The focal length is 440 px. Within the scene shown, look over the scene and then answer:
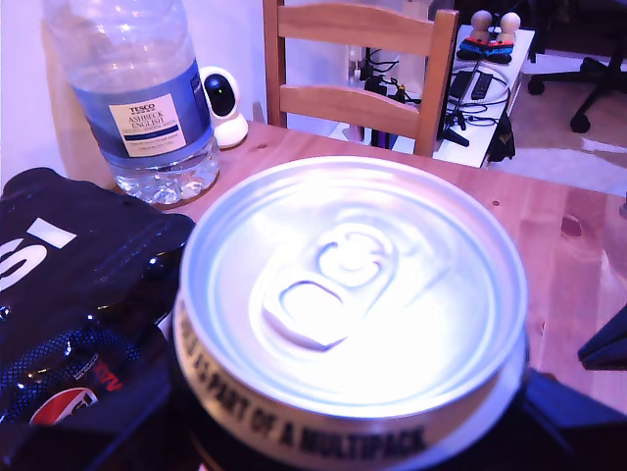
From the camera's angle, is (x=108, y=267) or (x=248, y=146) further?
(x=248, y=146)

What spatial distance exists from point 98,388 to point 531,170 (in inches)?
71.09

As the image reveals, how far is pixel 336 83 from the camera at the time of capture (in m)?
1.265

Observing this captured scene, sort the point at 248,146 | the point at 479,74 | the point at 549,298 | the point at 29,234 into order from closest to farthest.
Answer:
the point at 29,234 → the point at 549,298 → the point at 248,146 → the point at 479,74

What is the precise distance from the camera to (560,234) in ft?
1.781

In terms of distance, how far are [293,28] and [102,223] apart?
50.7cm

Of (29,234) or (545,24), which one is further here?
(545,24)

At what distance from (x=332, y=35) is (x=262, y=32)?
8.36 inches

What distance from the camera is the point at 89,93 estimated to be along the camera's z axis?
506 mm

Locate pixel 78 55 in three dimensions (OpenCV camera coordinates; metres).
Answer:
(-0.260, -0.200, 0.480)

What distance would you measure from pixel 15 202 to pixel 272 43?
0.508 metres

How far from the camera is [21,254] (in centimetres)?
40.1

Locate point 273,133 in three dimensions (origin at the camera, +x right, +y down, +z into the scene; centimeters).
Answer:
(-7.9, -18.1, 75.1)

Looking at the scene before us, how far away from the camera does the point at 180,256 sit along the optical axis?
0.401 meters

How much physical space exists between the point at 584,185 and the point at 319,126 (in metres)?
1.173

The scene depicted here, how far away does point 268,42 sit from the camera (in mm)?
789

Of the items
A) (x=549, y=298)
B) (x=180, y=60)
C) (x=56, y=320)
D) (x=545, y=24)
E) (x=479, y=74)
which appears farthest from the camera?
(x=545, y=24)

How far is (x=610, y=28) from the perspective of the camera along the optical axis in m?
2.027

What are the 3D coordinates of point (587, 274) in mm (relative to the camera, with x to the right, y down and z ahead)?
(297, 37, 496)

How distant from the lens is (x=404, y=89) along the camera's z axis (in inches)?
53.20

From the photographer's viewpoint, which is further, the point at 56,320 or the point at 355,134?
the point at 355,134

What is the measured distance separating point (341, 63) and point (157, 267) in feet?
3.411

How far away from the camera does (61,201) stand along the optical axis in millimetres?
453
